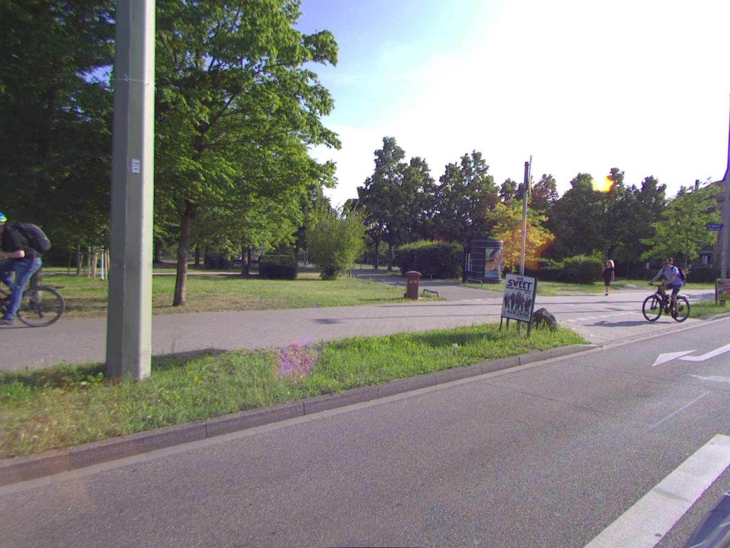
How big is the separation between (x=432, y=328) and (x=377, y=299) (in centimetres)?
560

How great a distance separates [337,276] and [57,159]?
868 inches

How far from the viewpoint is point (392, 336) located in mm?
7790

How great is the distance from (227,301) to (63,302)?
4.92 meters

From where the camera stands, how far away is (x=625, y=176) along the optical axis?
54.1 m

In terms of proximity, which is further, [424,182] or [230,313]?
[424,182]

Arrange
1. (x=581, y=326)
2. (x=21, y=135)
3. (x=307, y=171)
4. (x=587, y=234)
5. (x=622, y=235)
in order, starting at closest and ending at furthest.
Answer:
(x=21, y=135)
(x=581, y=326)
(x=307, y=171)
(x=622, y=235)
(x=587, y=234)

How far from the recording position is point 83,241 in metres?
33.6

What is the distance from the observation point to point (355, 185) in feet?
159

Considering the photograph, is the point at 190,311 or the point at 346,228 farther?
the point at 346,228

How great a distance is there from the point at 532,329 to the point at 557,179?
49892 mm

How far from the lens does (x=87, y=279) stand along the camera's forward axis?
2123cm

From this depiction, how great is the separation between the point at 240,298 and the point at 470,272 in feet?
58.3

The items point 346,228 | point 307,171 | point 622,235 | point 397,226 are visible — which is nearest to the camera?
point 307,171

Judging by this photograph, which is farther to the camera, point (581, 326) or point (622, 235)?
point (622, 235)

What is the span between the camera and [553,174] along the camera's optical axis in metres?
53.4

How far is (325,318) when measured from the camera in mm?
9894

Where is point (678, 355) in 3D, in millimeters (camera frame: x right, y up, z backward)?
(5550, -1384, -7903)

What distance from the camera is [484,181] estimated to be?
4889cm

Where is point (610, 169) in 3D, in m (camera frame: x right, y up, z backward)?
(30.53, 12.50, -55.42)

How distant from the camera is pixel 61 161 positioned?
8.72 meters

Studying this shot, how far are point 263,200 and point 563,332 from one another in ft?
28.5

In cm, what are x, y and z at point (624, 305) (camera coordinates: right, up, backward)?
(952, -109, -1638)
